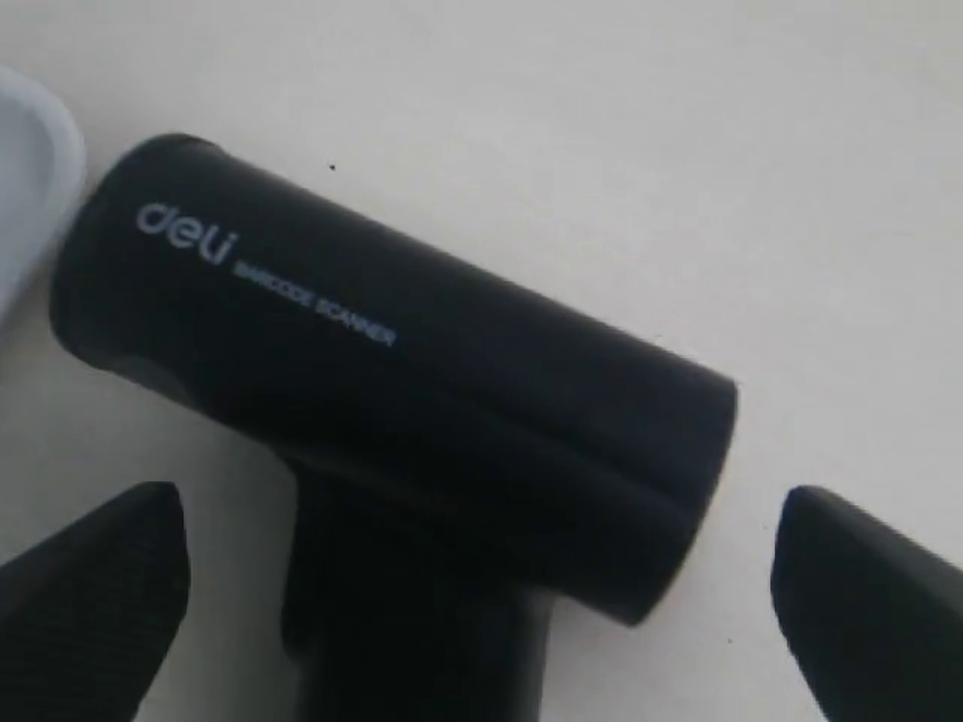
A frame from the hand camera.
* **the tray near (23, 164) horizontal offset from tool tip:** left: 13 centimetres
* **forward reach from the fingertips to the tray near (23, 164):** 11 centimetres
